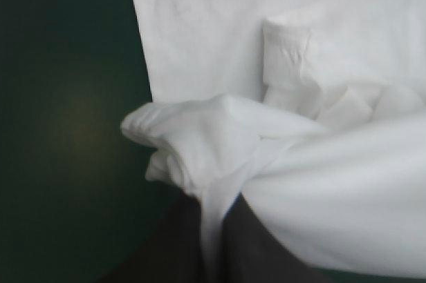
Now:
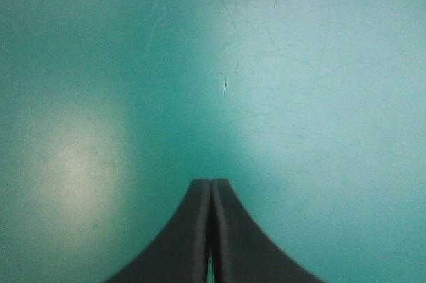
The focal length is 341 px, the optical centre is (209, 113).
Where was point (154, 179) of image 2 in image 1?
out of view
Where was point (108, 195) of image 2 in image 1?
out of view
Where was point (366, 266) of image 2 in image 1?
out of view
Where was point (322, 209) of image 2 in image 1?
out of view
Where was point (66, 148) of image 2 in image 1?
out of view
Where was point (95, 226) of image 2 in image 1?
out of view
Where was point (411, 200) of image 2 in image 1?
out of view
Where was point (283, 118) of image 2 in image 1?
out of view
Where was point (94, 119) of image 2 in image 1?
out of view
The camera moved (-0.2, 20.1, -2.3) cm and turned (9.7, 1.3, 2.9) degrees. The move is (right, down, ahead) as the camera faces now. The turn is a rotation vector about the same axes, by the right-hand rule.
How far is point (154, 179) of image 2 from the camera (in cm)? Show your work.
Match in image 1: out of view, so can't triangulate
Depth by eye ≈ 24.3 cm
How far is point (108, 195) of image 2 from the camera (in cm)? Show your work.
Match in image 1: out of view, so can't triangulate
Depth by eye ≈ 24.3 cm
